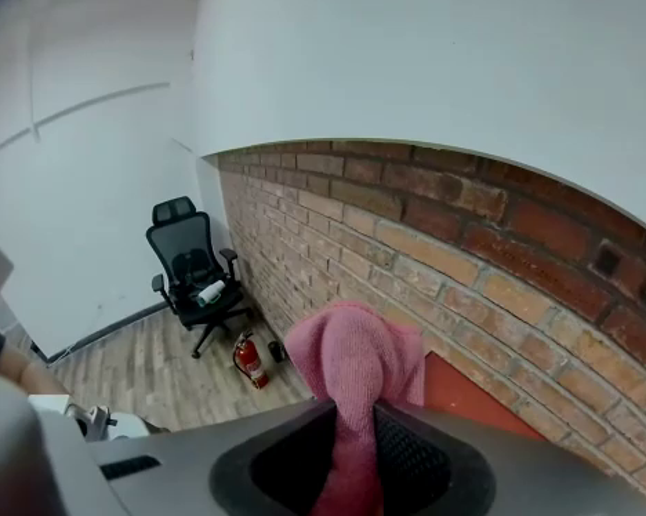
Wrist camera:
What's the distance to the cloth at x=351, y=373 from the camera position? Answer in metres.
0.091 metres

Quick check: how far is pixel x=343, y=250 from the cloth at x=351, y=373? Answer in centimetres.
50.3 centimetres

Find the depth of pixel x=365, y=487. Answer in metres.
0.070 metres

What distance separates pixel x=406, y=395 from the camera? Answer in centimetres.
9.9 centimetres

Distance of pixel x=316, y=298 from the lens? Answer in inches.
32.0 inches

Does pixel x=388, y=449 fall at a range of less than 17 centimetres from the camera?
Yes

